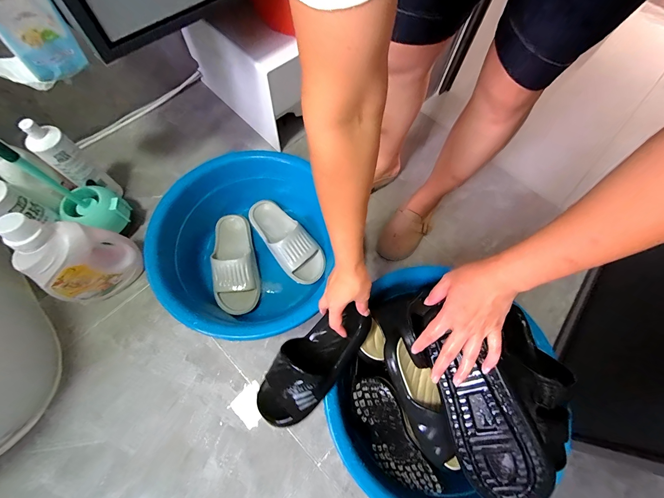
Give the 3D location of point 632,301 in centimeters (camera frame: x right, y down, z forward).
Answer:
(70.5, 12.3, 68.5)

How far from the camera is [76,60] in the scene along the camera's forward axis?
52.7 centimetres

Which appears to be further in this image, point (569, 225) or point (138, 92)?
point (138, 92)

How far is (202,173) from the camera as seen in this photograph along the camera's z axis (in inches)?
28.38

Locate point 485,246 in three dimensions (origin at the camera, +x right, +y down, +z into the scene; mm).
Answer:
(450, -7, 856)

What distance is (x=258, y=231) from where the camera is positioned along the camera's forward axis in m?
0.816

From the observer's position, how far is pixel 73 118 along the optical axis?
33.50 inches

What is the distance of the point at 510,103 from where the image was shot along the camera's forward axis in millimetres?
473

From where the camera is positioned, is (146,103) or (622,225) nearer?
(622,225)

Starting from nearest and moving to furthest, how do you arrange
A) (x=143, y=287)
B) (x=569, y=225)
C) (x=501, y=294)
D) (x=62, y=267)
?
1. (x=569, y=225)
2. (x=501, y=294)
3. (x=62, y=267)
4. (x=143, y=287)

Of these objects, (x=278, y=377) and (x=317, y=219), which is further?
(x=317, y=219)

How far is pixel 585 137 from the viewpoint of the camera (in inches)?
41.65

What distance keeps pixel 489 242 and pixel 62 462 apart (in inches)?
46.37

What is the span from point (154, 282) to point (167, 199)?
0.654 feet

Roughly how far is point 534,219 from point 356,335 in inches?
28.09

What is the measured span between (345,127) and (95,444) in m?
0.859

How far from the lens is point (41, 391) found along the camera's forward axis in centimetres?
110.2

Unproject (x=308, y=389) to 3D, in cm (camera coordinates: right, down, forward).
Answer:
(-4.0, 24.1, 50.2)

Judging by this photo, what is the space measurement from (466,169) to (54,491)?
110.5 centimetres

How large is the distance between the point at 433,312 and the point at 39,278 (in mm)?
762

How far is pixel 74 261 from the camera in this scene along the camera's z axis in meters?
0.613

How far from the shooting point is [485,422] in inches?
15.68

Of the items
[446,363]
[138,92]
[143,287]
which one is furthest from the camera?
[138,92]
